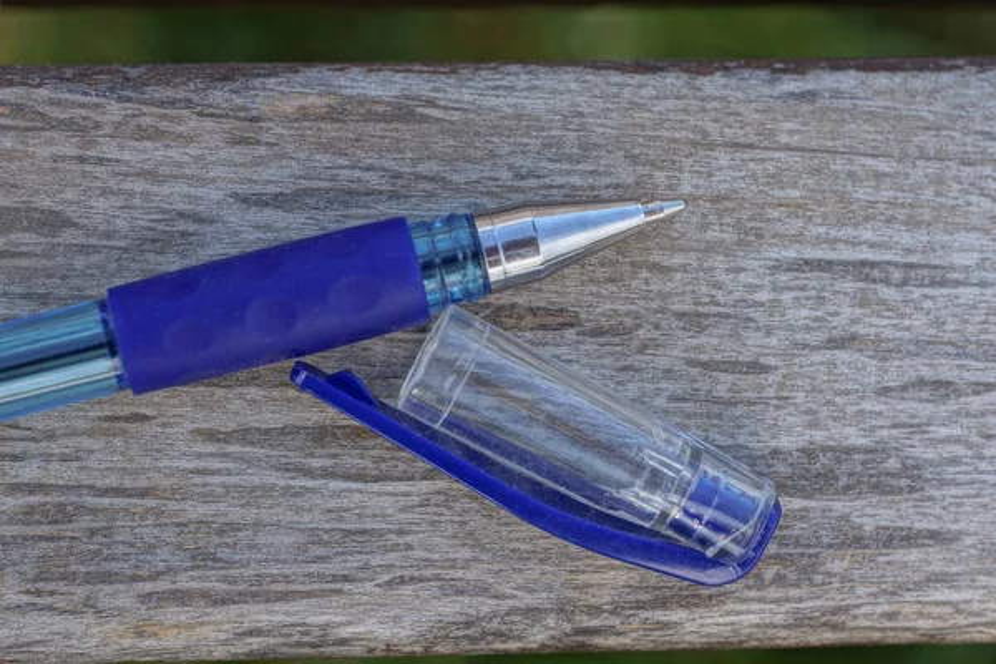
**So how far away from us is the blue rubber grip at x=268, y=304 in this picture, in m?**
0.170 metres

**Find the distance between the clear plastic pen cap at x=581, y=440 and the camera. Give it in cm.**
17.9 centimetres

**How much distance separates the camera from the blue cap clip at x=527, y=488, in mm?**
182 millimetres

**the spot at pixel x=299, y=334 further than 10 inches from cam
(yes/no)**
No

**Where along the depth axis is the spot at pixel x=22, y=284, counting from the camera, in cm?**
17.9 centimetres

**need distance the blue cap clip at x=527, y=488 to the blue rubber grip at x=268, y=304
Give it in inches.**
1.4 inches

